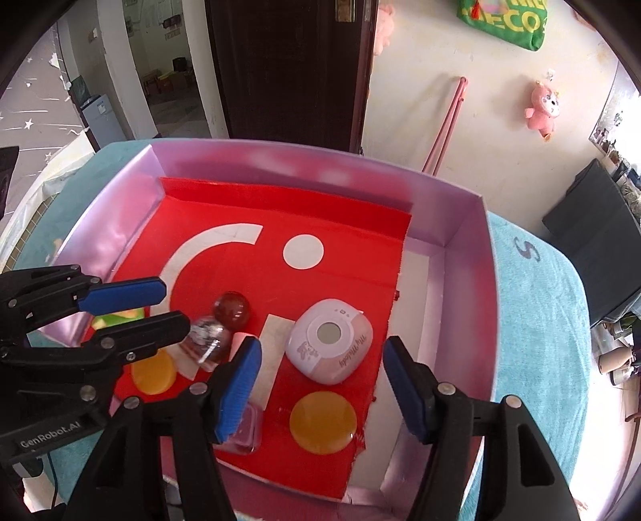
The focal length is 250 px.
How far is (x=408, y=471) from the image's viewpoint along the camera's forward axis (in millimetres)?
116

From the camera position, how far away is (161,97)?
2515mm

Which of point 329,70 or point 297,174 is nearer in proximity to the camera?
point 297,174

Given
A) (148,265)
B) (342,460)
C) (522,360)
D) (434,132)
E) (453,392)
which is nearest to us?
(453,392)

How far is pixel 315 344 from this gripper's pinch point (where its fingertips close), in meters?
0.007

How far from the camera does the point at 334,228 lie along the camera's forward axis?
20.0 cm

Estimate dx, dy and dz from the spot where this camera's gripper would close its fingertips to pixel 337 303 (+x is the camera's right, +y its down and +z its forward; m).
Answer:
(0.009, -0.021, 0.023)

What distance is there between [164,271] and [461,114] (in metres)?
1.135

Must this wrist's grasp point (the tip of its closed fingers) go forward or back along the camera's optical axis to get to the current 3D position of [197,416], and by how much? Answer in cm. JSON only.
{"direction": "back", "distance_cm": 7.0}

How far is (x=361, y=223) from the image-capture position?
193mm

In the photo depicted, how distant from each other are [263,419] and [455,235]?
0.198 m

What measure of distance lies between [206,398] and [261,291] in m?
0.115

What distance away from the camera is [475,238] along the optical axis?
143mm

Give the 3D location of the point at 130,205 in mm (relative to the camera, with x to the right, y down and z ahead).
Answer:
(-196, -74, 187)

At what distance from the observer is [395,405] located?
0.141 m

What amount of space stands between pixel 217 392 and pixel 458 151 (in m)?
1.227

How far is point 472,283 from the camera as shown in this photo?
136mm

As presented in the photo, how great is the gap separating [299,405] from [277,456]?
0.141ft

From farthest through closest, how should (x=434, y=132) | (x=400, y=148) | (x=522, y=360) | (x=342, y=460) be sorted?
(x=400, y=148), (x=434, y=132), (x=522, y=360), (x=342, y=460)

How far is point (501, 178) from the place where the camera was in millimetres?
893

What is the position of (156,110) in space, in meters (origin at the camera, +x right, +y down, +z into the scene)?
(-2.311, -2.361, 2.245)

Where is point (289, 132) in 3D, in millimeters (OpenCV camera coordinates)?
(-137, -627, 922)

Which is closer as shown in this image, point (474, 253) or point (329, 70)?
point (474, 253)

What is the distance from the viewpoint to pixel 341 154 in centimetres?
15.6

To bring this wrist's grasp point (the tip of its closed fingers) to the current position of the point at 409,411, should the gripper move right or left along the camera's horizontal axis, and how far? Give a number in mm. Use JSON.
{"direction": "right", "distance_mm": 30}

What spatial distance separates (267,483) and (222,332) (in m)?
0.106

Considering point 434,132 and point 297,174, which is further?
point 434,132
